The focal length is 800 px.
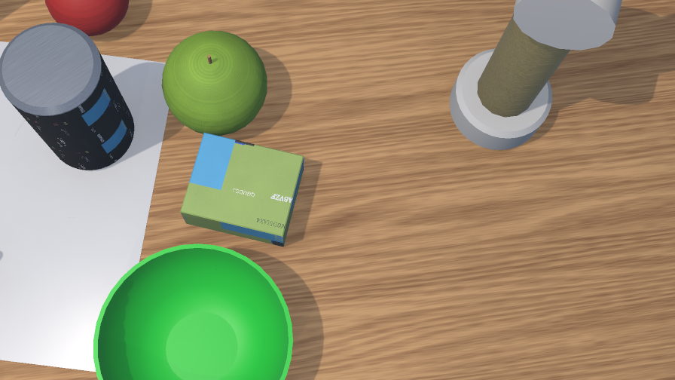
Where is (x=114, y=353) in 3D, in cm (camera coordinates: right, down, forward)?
(-15.5, 11.3, 56.0)

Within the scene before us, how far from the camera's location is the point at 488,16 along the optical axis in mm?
685

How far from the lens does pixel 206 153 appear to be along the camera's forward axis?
599mm

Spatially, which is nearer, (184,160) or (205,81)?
(205,81)

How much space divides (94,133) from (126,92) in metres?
0.092

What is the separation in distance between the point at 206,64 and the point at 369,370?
254mm

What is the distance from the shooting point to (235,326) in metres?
0.595

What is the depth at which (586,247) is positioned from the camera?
63.1 centimetres

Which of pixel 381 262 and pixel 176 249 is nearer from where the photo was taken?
pixel 176 249

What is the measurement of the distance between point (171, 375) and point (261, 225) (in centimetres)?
12.6

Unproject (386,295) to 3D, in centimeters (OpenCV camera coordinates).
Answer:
(3.8, 8.0, 61.2)

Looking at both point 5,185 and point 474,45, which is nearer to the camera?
point 5,185

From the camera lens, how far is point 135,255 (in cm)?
61.1

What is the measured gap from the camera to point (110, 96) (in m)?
0.555

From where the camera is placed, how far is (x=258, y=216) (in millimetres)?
588

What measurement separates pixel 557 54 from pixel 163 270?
30.9 cm

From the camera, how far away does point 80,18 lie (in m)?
0.616
